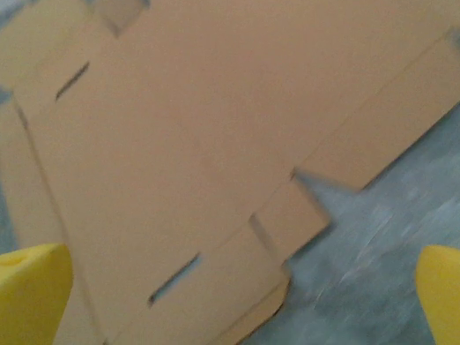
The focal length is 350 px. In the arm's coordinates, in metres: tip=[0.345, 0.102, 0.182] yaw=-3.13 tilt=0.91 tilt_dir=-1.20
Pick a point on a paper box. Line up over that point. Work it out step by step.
Paper box: at (248, 80)
Going straight down, the gripper lands at: (346, 264)
Offset right in the image ≈ -0.071 m
Offset up in the image ≈ 0.158 m
Image right, in the arm's axes = (cos(yaw), sin(yaw)) = (cos(-3.13), sin(-3.13)) = (-1.000, -0.012)
Image up, in the arm's axes = (-sin(yaw), cos(yaw)) = (0.012, -1.000)
Move = offset right × image right + offset up × image up = -0.071 × (-1.000, -0.012) + 0.158 × (0.012, -1.000) = (0.073, -0.157) m
Goal = tip + move = (0.345, 0.102) + (0.073, -0.157) = (0.418, -0.055) m
Distance to move = √(0.073² + (-0.157)²) = 0.173 m
Lined up to begin with (within 0.02 m)? 0.173 ≥ 0.02, so no
